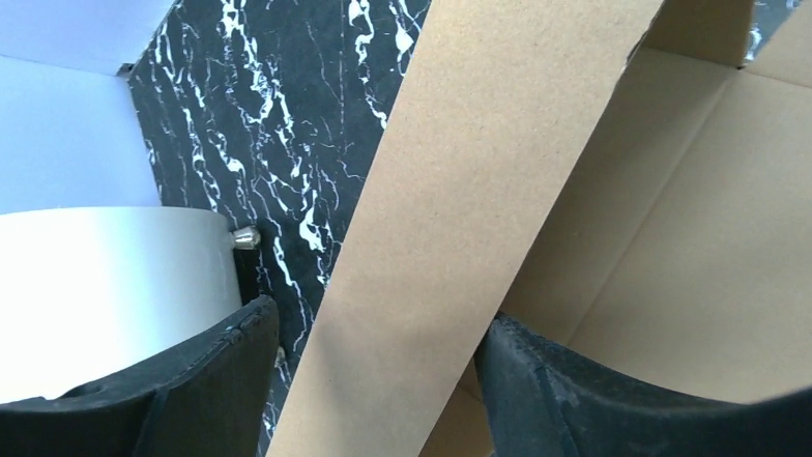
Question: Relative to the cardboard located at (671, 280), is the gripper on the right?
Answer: no

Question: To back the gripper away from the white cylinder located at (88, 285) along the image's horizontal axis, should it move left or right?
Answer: right

